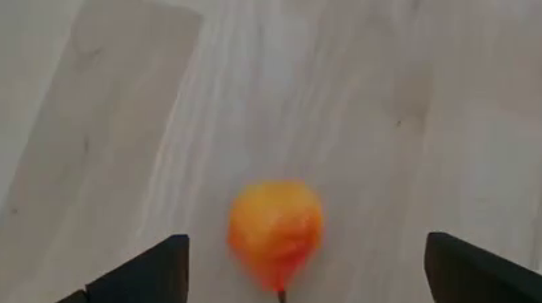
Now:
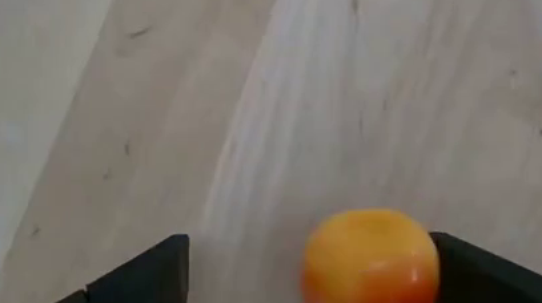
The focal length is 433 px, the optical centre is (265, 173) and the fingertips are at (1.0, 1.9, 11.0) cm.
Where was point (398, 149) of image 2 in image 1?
[295, 138]
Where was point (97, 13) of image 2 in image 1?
[60, 38]
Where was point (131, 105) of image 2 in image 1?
[87, 111]
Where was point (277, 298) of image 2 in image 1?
[204, 254]
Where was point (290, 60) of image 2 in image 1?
[212, 74]
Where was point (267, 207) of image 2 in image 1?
[195, 187]
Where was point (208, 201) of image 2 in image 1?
[149, 187]
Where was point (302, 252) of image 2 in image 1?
[223, 219]
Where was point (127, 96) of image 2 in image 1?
[84, 104]
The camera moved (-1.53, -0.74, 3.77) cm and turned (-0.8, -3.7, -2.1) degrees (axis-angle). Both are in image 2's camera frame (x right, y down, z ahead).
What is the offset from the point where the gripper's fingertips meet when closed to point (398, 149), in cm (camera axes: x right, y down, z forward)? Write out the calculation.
In image 1: (295, 138)
Lens distortion: small
Without the rotation = (295, 138) rotated by (0.8, 3.7, 2.1) degrees = (325, 133)
Parallax in x = 325 − 398 = -73 px
Pixels from centre = 325 − 265 = 60 px
Depth = (focal length × move right − pixels from centre × move ahead) / parallax = (433 × (-1.53) − 60 × 3.77) / (-73) = (-662.49 − 226.2) / (-73) = -888.69 / (-73) = 12.2 cm
Right of the camera = (x − centre x) × depth / focal length = (398 − 265) × 12.2 / 433 = 3.7 cm
Down from the camera = (y − centre y) × depth / focal length = (149 − 173) × 12.2 / 433 = -0.7 cm
Offset = (right, down, depth) − fingertips = (3.7, -0.7, 12.2) − (1.0, 1.9, 11.0) = (2.7, -2.6, 1.2) cm
Would closing now pinch that exact spot? no
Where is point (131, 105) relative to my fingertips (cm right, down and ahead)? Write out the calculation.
In image 1: (87, 111)
Lens distortion: small
Without the rotation = (87, 111) rotated by (0.8, 3.7, 2.1) degrees = (121, 101)
Parallax in x = 121 − 131 = -10 px
Pixels from centre = 121 − 265 = -144 px
Depth = (focal length × move right − pixels from centre × move ahead) / parallax = (433 × (-1.53) − (-144) × 3.77) / (-10) = (-662.49 − (-542.88)) / (-10) = -119.61 / (-10) = 12.0 cm
Right of the camera = (x − centre x) × depth / focal length = (131 − 265) × 12.0 / 433 = -3.7 cm
Down from the camera = (y − centre y) × depth / focal length = (105 − 173) × 12.0 / 433 = -1.9 cm
Offset = (right, down, depth) − fingertips = (-3.7, -1.9, 12.0) − (1.0, 1.9, 11.0) = (-4.7, -3.8, 1.0) cm
Would closing now pinch that exact spot? no
